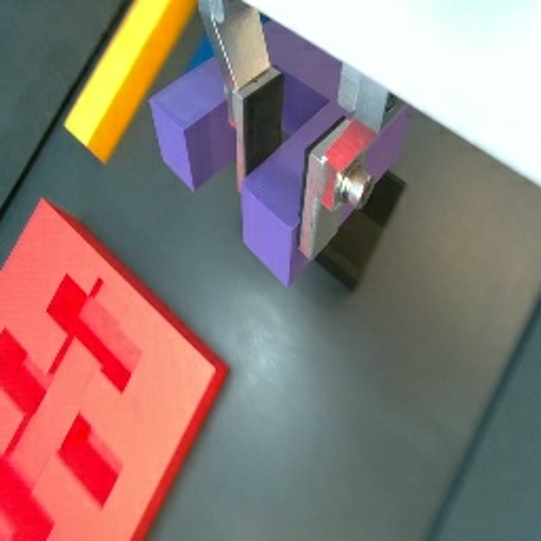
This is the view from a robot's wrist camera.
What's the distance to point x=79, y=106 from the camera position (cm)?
Approx. 36.9 cm

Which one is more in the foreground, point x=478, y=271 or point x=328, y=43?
Point x=328, y=43

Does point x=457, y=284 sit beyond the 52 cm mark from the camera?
No

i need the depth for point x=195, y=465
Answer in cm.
Approx. 33.0 cm

